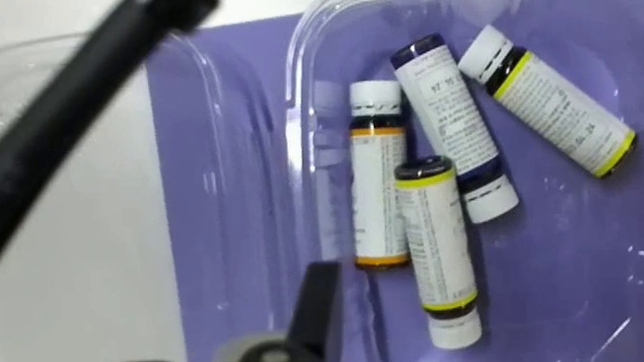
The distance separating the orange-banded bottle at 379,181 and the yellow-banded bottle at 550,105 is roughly 75 millimetres.
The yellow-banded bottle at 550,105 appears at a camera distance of 282 millimetres.
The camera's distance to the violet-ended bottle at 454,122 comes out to 288 millimetres.
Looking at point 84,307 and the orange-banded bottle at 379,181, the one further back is point 84,307.
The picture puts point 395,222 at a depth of 295 millimetres.
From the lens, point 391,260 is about 298 millimetres away.
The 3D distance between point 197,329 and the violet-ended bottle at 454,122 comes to 149 millimetres.
